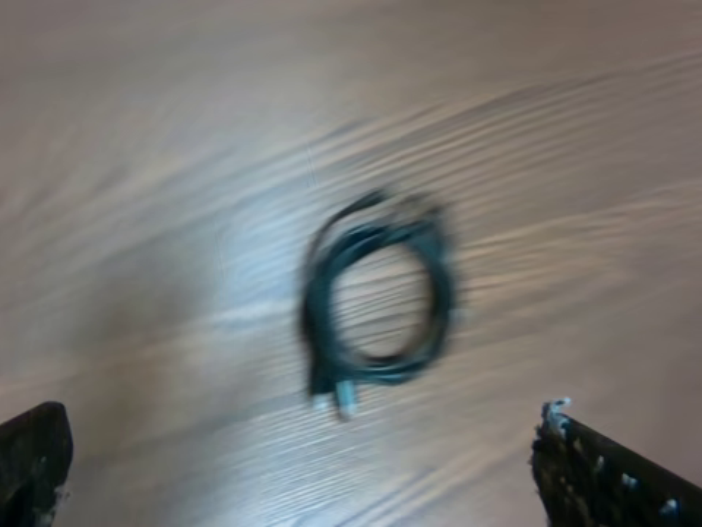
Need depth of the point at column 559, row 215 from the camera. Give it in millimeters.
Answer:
439 mm.
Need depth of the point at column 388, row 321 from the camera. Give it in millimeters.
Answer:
385 mm.
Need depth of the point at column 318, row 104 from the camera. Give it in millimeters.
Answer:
382 mm.
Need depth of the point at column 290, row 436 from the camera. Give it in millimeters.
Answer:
356 mm.
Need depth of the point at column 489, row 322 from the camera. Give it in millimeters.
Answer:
411 mm.
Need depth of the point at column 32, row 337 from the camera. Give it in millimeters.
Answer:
309 mm.
